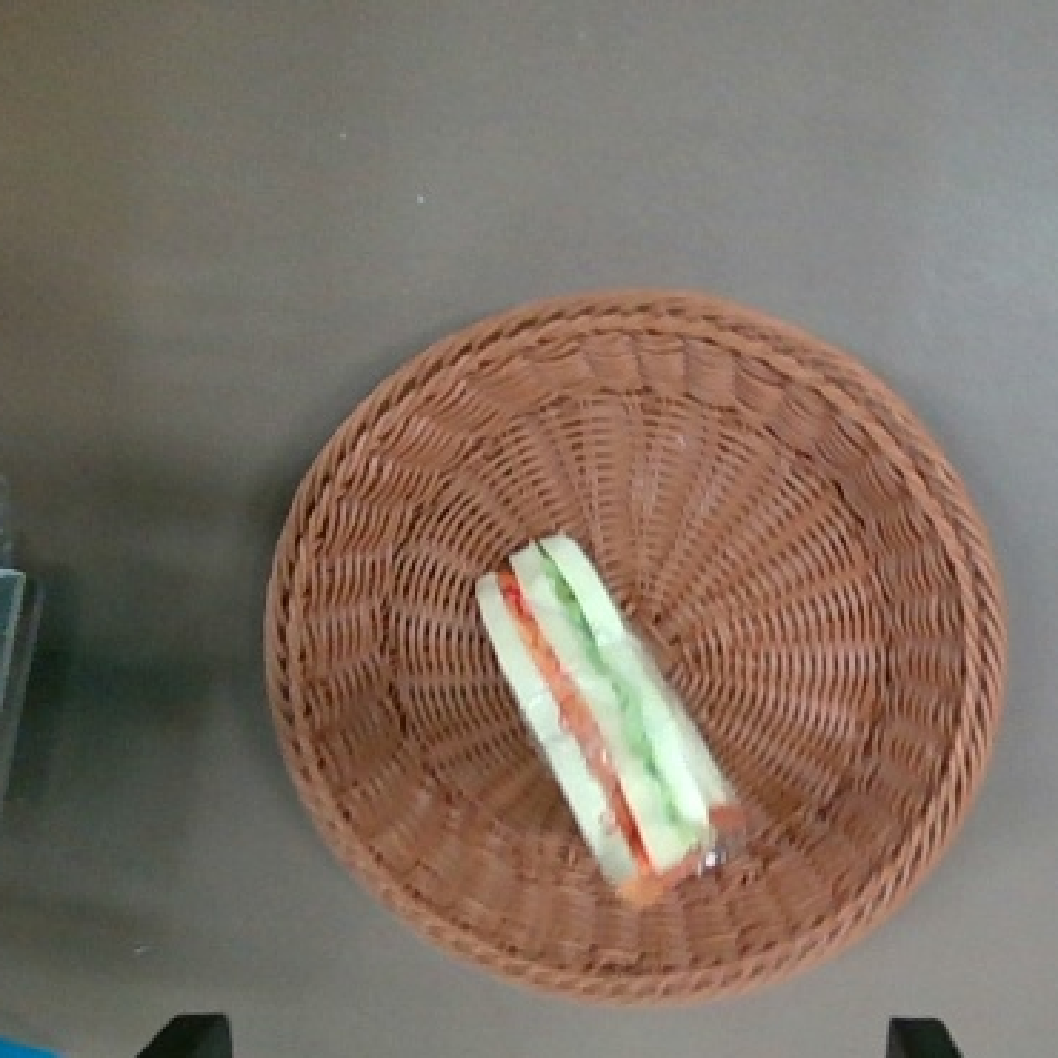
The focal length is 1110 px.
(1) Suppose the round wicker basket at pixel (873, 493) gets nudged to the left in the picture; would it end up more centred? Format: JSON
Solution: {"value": "yes"}
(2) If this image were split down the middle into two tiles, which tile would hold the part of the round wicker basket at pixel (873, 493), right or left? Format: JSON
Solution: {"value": "right"}
